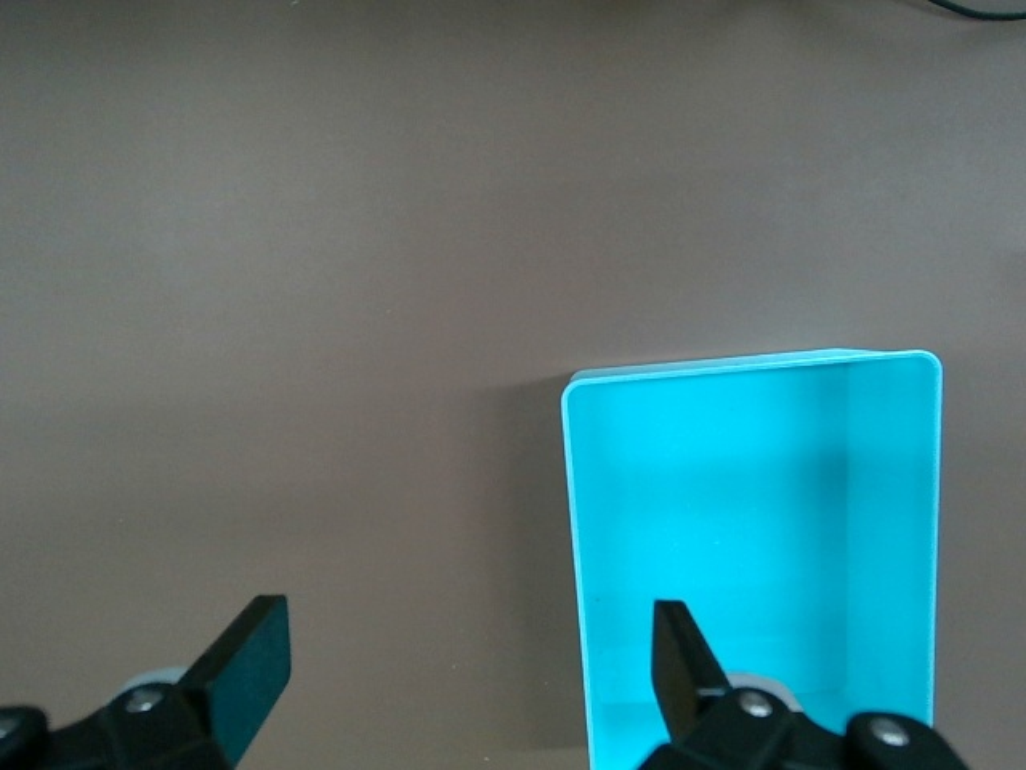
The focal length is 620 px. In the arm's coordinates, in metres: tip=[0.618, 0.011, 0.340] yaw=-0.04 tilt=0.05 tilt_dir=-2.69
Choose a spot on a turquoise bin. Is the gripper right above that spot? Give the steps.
Turquoise bin: at (757, 490)
Going straight down, the gripper lands at: (519, 402)
Error right in the image ≈ 0.193 m
Error up in the image ≈ -0.073 m
Image right, in the arm's axes = (cos(yaw), sin(yaw)) = (cos(-0.04), sin(-0.04)) = (0.999, -0.040)
Image up, in the arm's axes = (-sin(yaw), cos(yaw)) = (0.040, 0.999)
Move = error right × image right + error up × image up = 0.193 × (0.999, -0.040) + (-0.073) × (0.040, 0.999) = (0.190, -0.081) m
Target = tip + move = (0.618, 0.011) + (0.190, -0.081) = (0.808, -0.070) m
Length of the move = √(0.190² + (-0.081)²) = 0.207 m
Lined up (within 0.02 m)? 0.207 ≥ 0.02, so no
